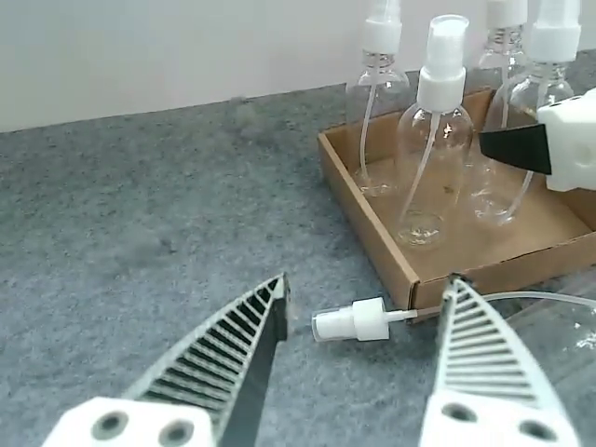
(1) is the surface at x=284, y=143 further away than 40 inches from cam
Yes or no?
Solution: no
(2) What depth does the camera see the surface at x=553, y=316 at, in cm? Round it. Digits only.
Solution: 24
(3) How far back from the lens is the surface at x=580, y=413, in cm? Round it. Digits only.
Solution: 20
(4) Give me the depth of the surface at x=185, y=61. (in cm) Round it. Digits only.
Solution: 42
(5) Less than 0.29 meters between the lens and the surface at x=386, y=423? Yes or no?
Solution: yes
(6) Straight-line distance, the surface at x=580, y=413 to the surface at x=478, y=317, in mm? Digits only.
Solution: 149
